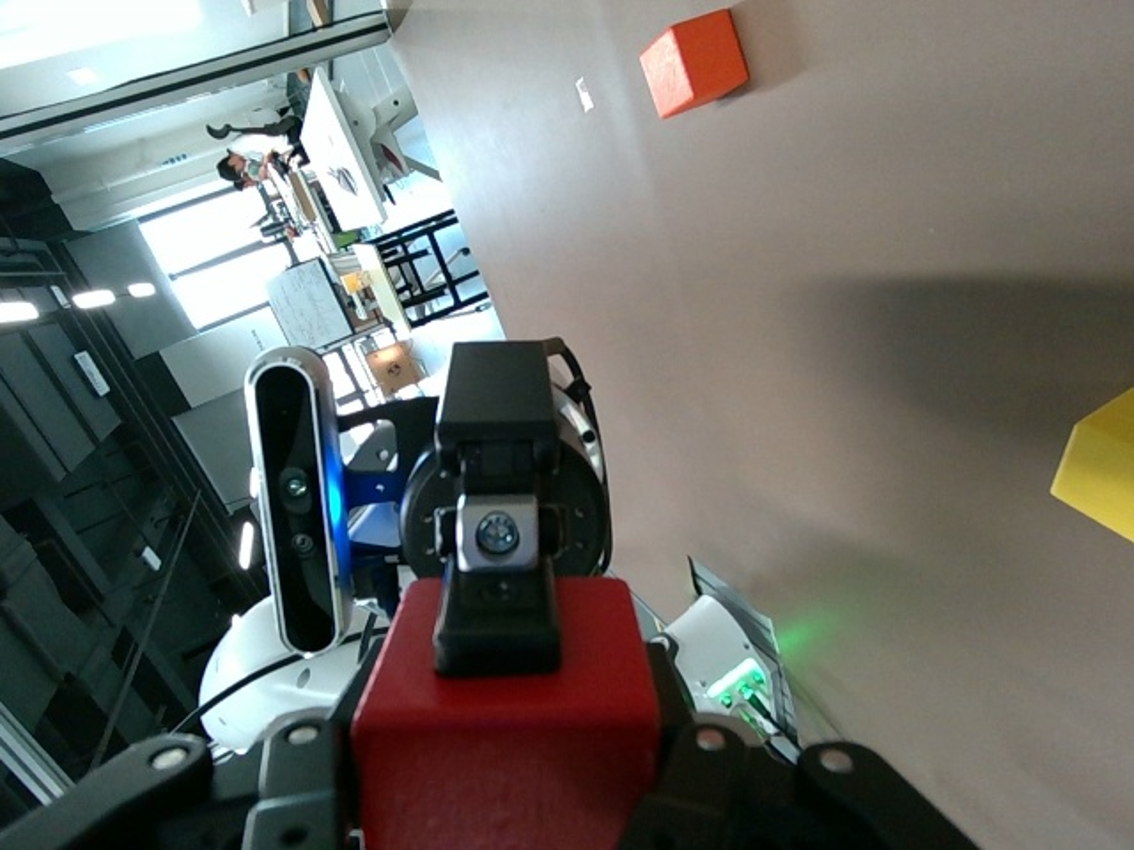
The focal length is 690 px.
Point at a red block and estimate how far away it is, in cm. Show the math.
Location: (521, 762)
Edge pixels: (357, 713), (658, 713)
Size in the image = 658 - 357 = 301 px
Physical size: about 4.9 cm
Distance from the camera = focal length * physical size / size in the image = 690 * 4.9 / 301 = 11.2 cm
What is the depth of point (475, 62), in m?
0.871
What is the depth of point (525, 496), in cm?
15.2
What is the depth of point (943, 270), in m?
0.397
